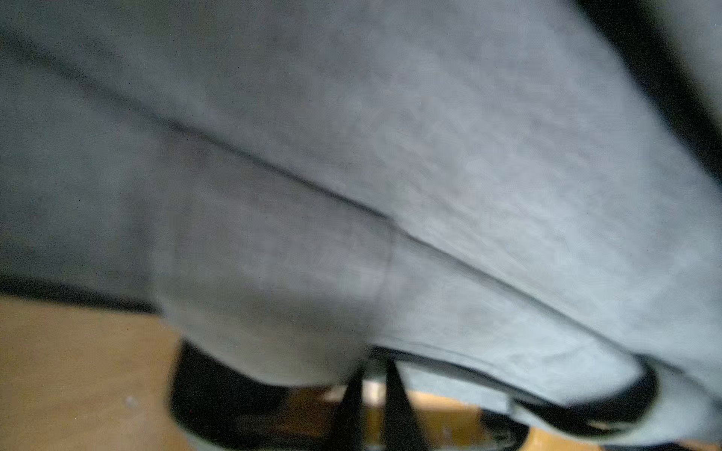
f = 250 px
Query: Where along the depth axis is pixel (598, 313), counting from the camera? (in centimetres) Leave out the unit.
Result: 7.8
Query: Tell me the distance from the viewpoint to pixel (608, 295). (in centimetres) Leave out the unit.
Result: 7.4
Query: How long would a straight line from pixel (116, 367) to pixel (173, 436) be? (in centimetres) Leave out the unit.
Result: 2.8
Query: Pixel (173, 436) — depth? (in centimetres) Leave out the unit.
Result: 7.8
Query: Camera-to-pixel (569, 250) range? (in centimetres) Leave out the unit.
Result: 6.4
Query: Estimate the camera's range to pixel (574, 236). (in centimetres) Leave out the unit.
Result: 6.2
